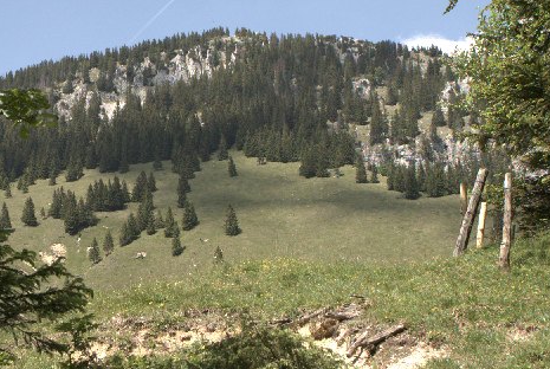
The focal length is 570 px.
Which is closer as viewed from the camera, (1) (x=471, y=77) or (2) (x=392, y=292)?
(2) (x=392, y=292)

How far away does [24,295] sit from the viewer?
7.55 meters

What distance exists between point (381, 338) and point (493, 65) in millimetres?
11995

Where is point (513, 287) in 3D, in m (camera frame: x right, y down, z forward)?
(7.67, 3.33, 17.93)

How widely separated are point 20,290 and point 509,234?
18222mm

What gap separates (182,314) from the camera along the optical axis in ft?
61.2

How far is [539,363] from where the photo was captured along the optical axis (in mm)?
11851

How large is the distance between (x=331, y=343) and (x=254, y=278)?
614 centimetres

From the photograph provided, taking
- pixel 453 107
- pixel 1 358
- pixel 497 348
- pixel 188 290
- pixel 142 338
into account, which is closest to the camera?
pixel 1 358

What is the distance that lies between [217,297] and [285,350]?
41.5ft

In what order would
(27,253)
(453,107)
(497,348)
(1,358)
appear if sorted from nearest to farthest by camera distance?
(27,253), (1,358), (497,348), (453,107)

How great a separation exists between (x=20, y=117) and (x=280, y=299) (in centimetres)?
1324

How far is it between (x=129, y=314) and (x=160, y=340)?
98.3 inches

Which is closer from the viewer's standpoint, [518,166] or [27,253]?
[27,253]

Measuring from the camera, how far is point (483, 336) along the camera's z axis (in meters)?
14.1

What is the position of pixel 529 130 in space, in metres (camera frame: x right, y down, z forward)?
(8.53, -1.79, 18.92)

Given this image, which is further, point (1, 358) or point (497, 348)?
point (497, 348)

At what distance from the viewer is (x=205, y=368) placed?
776cm

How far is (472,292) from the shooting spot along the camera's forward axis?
673 inches

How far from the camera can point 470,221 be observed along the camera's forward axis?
27.4 metres

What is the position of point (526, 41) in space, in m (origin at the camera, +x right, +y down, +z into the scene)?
(9.19, -5.18, 20.69)

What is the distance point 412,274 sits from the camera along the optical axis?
68.1 ft

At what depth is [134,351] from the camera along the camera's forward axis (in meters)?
16.6
